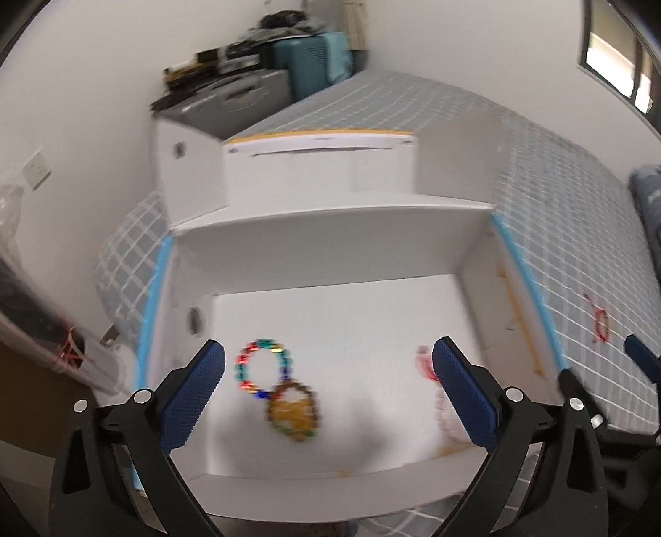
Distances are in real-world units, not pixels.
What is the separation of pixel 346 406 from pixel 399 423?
58 mm

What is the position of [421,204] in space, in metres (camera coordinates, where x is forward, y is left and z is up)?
(0.229, -0.086, 0.061)

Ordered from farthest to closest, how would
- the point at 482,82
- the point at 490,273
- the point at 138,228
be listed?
1. the point at 482,82
2. the point at 138,228
3. the point at 490,273

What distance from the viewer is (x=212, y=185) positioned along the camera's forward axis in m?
0.343

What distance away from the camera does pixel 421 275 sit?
32.2cm

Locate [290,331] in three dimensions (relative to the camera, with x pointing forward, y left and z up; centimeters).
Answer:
(28.2, 4.4, -7.1)

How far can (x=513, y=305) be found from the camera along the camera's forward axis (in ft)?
0.688

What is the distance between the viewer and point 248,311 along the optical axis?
29.6 centimetres

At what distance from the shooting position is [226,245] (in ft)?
0.783

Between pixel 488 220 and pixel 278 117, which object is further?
pixel 278 117

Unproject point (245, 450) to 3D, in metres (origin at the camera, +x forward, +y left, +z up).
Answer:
(0.205, 0.086, -0.185)

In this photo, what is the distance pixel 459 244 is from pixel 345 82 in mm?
936

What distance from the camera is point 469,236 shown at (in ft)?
0.874

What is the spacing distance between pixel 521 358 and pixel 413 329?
0.428 feet

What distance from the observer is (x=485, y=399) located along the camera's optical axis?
0.207ft

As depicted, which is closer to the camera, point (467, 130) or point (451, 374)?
point (451, 374)

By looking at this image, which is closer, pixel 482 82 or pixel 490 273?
pixel 490 273

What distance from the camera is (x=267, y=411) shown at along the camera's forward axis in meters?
0.230

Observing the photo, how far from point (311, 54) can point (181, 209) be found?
897 mm

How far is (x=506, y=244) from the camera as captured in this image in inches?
8.51

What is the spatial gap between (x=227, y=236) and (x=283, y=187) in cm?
22.3

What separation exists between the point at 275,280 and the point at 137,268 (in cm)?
25.0

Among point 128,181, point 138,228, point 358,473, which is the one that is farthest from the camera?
point 128,181
